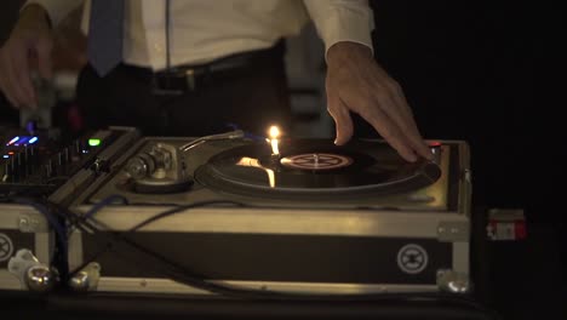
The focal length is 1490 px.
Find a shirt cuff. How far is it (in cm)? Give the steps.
Location: (347, 28)
Edge pixels: (318, 28), (373, 27)
Span in the image = √((373 - 318)² + (28 - 27)²) = 55 px
Actual span ≈ 8.0 cm
Depth = focal length × actual span / span in the image = 1490 × 8.0 / 55 = 216.7 cm
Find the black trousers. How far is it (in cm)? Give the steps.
Location: (193, 106)
Edge pixels: (79, 106), (287, 96)
Span in the image = √((287 - 79)² + (106 - 96)²) = 208 px
Actual span ≈ 35.2 cm
Depth = focal length × actual span / span in the image = 1490 × 35.2 / 208 = 252.2 cm
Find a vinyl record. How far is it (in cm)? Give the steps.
Location: (315, 169)
Edge pixels: (196, 171), (439, 169)
Span in the image = √((439 - 196)² + (171 - 169)²) = 243 px
Actual span ≈ 30.8 cm
Depth = focal length × actual span / span in the image = 1490 × 30.8 / 243 = 188.9 cm
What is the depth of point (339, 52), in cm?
206.1
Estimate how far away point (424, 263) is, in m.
1.751
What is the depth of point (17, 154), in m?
1.921
